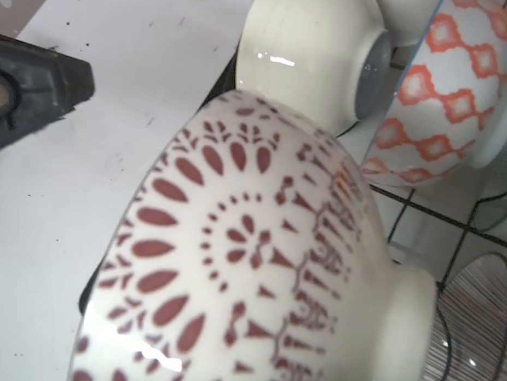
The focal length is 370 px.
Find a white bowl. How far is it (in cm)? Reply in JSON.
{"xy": [316, 45], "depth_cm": 20.2}
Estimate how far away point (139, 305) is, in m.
0.064
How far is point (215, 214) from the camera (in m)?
0.069
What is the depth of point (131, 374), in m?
0.062
